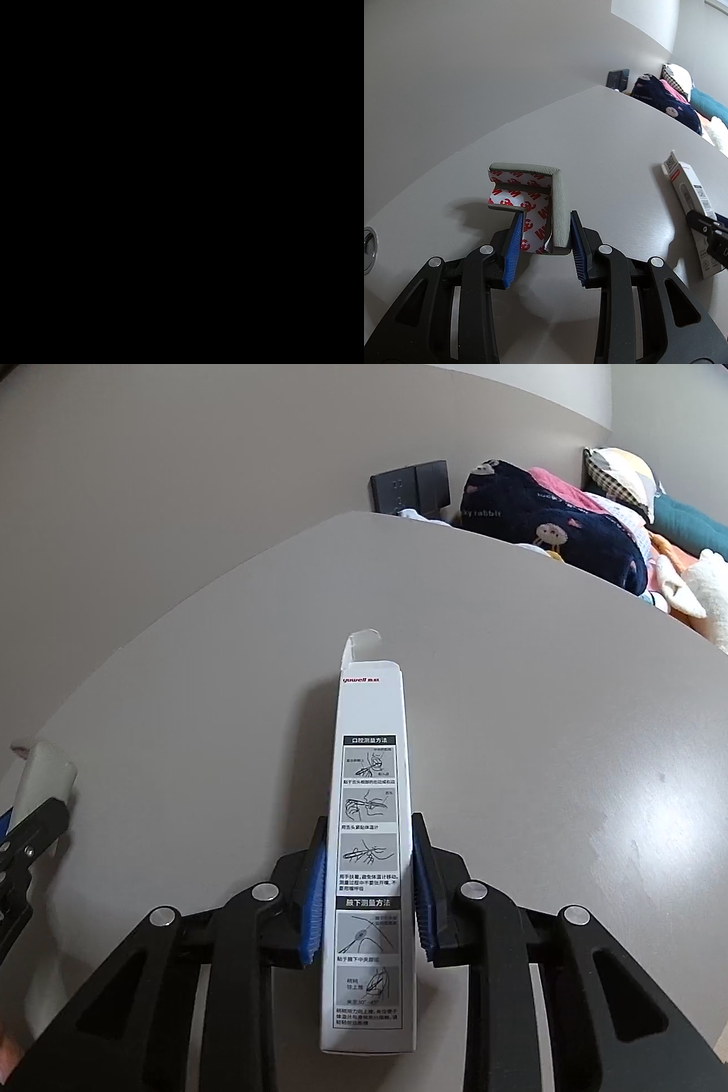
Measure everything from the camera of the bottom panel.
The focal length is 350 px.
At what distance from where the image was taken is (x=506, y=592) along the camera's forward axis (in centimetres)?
21.8

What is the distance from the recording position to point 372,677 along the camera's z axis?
0.461 ft

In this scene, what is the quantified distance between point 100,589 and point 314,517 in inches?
9.65

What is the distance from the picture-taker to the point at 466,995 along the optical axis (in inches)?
3.45

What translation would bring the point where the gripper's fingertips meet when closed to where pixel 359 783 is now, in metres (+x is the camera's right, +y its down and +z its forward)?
(-0.005, -0.023, -0.016)

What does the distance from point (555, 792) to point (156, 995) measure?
0.150 metres

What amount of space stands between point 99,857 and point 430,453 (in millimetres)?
605

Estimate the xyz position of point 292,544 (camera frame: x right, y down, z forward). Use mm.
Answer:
(-76, -194, 321)

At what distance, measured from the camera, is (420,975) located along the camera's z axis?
0.095 metres

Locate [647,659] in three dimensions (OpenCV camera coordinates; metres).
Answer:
(0.185, -0.047, 0.165)

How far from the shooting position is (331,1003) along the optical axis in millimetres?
69

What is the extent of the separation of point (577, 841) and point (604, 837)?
0.014m

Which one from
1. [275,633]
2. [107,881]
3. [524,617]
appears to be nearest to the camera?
[107,881]

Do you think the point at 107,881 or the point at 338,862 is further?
the point at 107,881

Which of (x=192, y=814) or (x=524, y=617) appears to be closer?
(x=192, y=814)

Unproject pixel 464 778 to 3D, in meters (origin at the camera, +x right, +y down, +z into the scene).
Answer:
(0.042, 0.021, 0.139)

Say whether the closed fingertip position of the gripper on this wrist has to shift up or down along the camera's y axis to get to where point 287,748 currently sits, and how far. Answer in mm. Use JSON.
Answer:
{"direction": "up", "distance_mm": 32}

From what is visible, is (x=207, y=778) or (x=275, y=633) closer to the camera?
(x=207, y=778)

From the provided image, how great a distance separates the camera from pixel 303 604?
23.9 centimetres

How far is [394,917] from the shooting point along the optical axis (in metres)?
0.083

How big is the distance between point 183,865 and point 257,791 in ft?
0.164

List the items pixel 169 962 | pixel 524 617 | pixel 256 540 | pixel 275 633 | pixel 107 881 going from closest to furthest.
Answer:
pixel 169 962 < pixel 107 881 < pixel 524 617 < pixel 275 633 < pixel 256 540

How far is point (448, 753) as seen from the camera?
0.147 m

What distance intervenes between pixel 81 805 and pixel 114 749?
0.044m

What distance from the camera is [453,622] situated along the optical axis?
0.664 ft

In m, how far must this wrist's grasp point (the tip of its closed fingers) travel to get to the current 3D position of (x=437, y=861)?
0.043

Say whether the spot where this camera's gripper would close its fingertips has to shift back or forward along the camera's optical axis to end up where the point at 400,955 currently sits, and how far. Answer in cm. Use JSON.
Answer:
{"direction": "back", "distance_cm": 5.1}
